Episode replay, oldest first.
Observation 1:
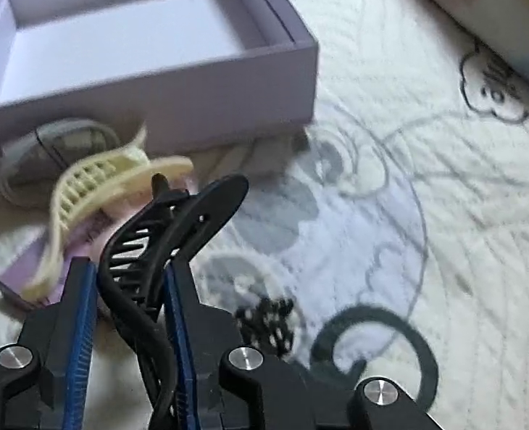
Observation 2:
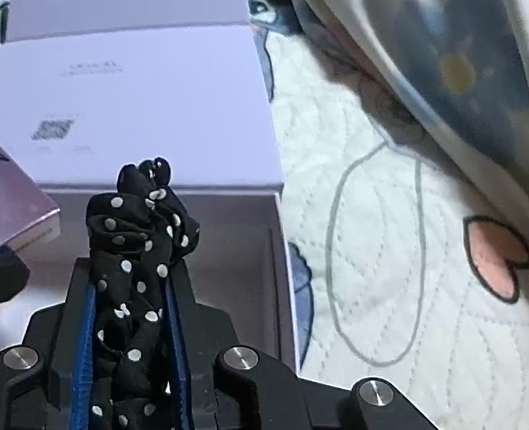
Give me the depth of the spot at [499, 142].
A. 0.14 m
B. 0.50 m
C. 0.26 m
C. 0.26 m
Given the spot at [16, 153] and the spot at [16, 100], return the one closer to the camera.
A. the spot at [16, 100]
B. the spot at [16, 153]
B. the spot at [16, 153]
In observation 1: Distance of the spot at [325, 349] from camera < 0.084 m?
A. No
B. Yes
A. No
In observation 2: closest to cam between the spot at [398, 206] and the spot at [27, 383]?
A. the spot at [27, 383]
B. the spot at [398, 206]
A. the spot at [27, 383]
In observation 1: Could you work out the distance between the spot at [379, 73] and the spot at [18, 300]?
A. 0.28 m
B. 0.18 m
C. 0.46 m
A. 0.28 m
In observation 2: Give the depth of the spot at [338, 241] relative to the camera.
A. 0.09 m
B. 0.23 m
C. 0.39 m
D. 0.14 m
B. 0.23 m
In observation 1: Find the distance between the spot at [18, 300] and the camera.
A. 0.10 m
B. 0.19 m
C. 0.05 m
B. 0.19 m
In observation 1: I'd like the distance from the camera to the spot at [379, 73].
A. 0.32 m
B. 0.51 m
A. 0.32 m
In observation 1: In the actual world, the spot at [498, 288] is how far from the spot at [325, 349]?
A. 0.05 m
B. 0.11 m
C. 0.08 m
B. 0.11 m
